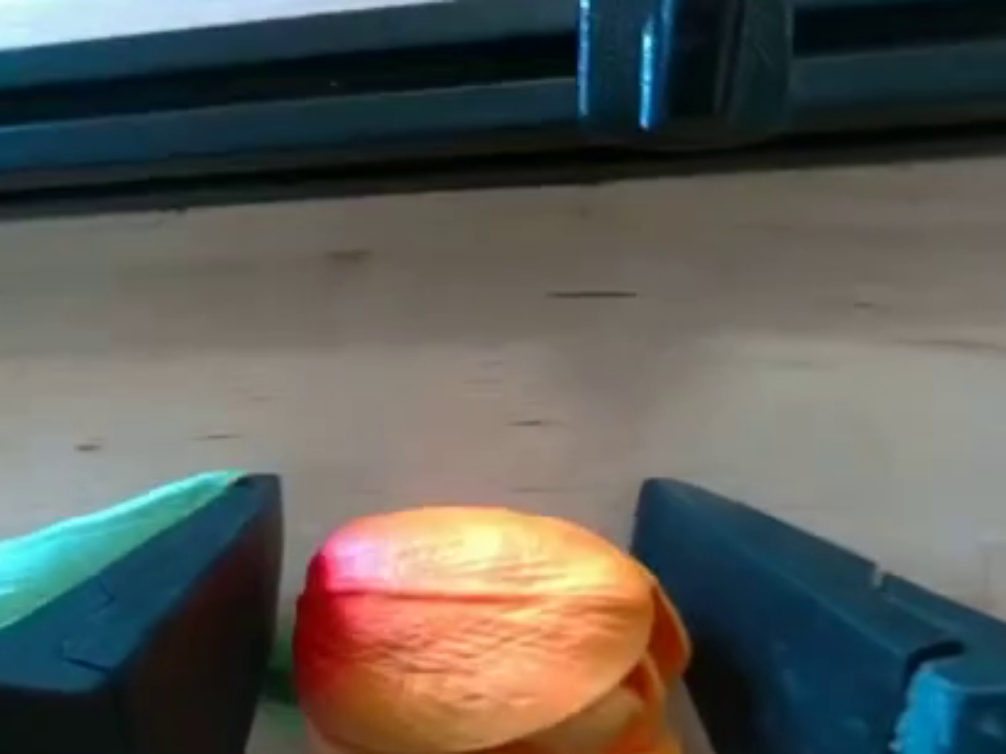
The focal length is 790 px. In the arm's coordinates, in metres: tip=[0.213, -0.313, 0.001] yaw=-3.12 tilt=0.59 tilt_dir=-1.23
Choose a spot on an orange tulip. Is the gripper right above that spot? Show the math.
Orange tulip: at (485, 627)
Spot straight below the gripper: (478, 507)
Error right in the image: about 0.003 m
Error up in the image: about -0.014 m
Image right, in the arm's axes = (cos(yaw), sin(yaw)) = (cos(-3.12), sin(-3.12)) = (-1.000, -0.022)
Image up, in the arm's axes = (-sin(yaw), cos(yaw)) = (0.022, -1.000)
Move = error right * image right + error up * image up = 0.003 * (-1.000, -0.022) + (-0.014) * (0.022, -1.000) = (-0.003, 0.014) m
Target = tip + move = (0.213, -0.313) + (-0.003, 0.014) = (0.210, -0.299) m
Distance to move = sqrt((-0.003)^2 + 0.014^2) = 0.014 m
Lined up (within 0.02 m)? 0.014 < 0.02, so yes
